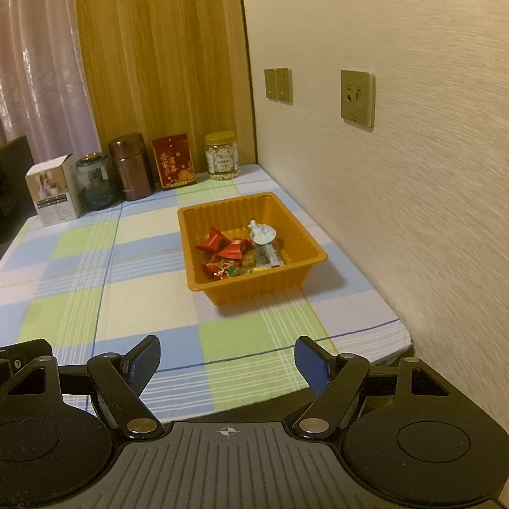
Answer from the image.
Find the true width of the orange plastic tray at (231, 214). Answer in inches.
Somewhere near 8.4 inches.
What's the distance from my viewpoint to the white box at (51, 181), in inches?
28.3 inches or so.
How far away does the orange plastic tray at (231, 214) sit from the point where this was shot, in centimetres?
The camera is 62.6 centimetres from the orange plastic tray at (231, 214).
